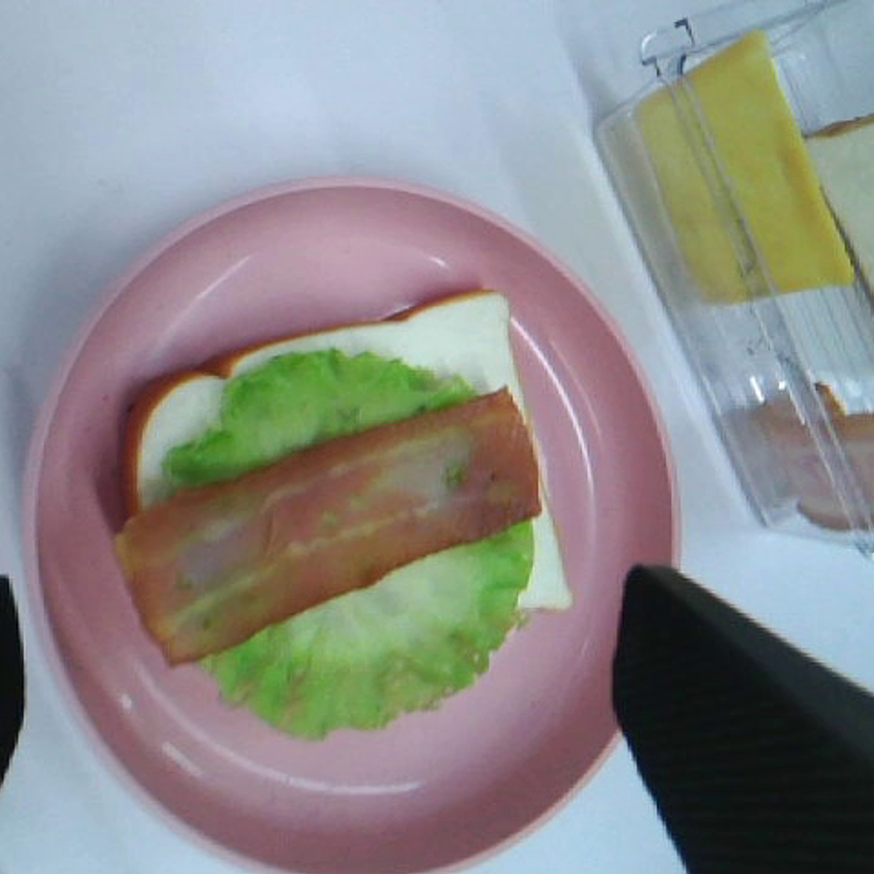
Please report the distance between the lens and the bread slice at pixel <858, 154>.
(a) 14 in
(b) 7 in
(a)
3 in: is the strip at pixel <238, 555> wider than that?
(a) Yes
(b) No
(b)
What is the length of the strip at pixel <238, 555> at its widest or tallest, whichever is longer?
(a) 5 in
(b) 3 in
(c) 2 in
(d) 7 in
(a)
As seen in the photo, which lies farther from the camera: the plate or the strip at pixel <238, 555>?
(a) the plate
(b) the strip
(a)
